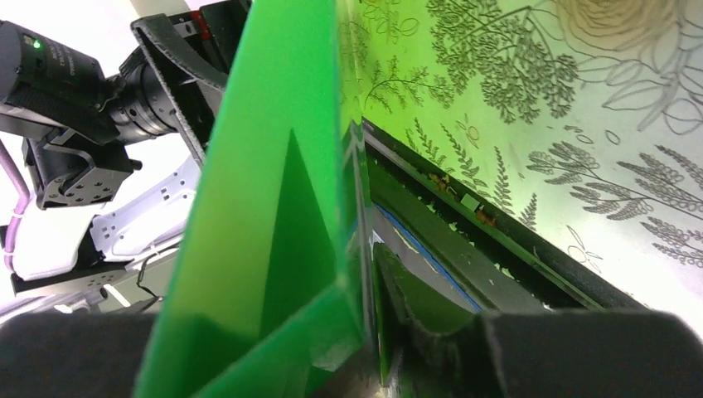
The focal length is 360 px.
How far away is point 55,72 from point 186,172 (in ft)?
0.80

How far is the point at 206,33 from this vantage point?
266mm

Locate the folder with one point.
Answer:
[264, 167]

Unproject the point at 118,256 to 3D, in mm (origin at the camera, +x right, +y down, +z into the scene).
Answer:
(-331, 75, 498)

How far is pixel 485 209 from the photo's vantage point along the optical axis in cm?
23.4

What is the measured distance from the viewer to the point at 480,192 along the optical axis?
7.80 inches

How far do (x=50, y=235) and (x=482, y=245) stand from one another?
43.3 centimetres

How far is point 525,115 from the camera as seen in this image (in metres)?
0.14

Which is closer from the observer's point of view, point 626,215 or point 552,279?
point 626,215

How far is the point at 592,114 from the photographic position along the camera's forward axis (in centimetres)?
11.8

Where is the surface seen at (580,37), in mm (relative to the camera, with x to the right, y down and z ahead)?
(70, -51, 110)

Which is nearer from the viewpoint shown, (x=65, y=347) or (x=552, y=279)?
(x=65, y=347)

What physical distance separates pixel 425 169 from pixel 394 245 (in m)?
0.12

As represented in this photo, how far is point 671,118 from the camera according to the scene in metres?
0.10

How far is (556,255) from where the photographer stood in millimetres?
190

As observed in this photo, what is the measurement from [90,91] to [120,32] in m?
0.44

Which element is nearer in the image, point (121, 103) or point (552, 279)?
point (552, 279)

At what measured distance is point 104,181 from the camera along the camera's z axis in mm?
320
